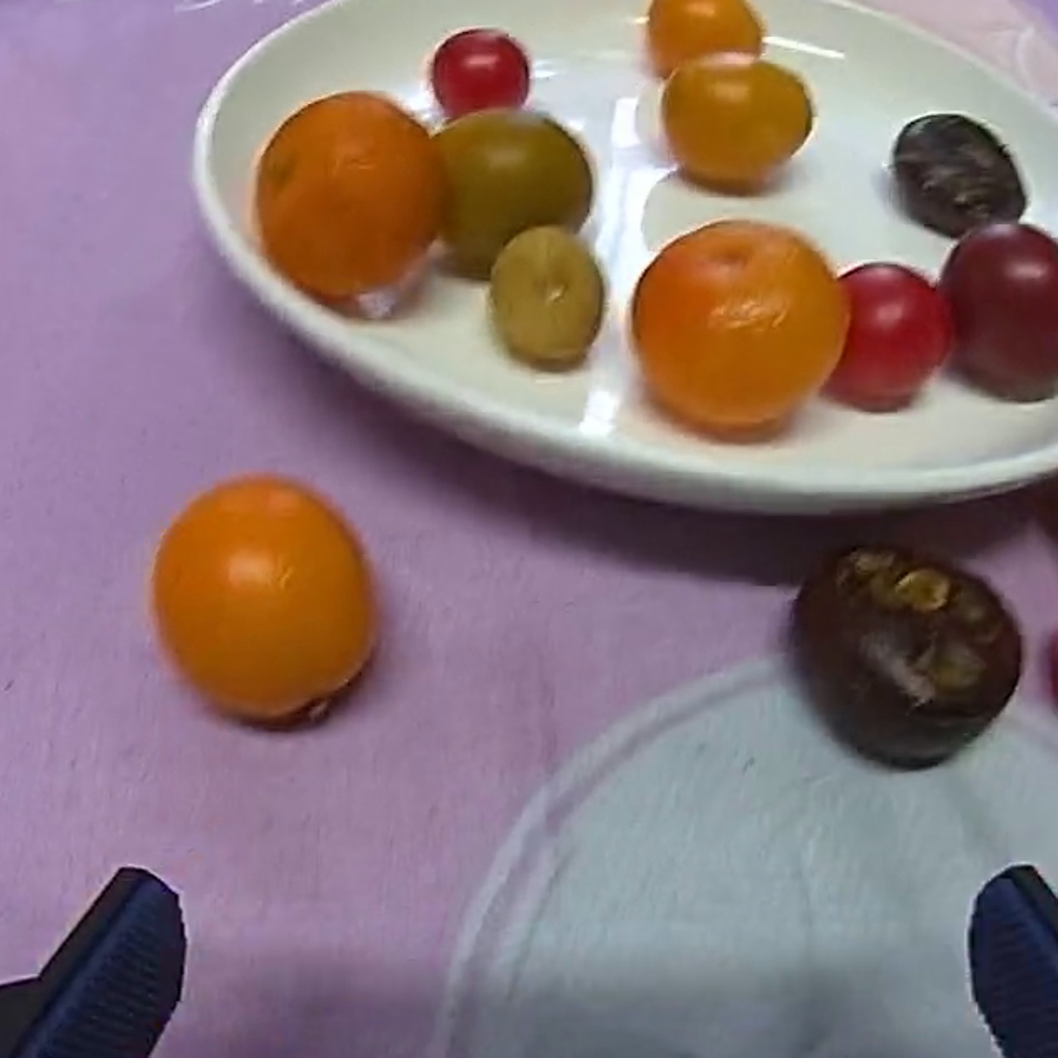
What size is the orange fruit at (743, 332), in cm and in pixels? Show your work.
Actual size ≈ 4.0 cm
Opposite edges: (666, 247), (805, 399)
Size in the image = √((805 - 666)² + (399 - 247)²) = 206 px
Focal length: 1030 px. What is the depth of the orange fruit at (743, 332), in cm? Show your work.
Depth = focal length · actual size / size in the image = 1030 · 4.0 / 206 = 20.0 cm
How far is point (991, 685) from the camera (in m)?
0.17
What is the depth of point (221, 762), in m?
0.17
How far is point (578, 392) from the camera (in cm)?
21.3
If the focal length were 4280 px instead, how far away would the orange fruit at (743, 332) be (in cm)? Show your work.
Depth = focal length · actual size / size in the image = 4280 · 4.0 / 206 = 83.1 cm
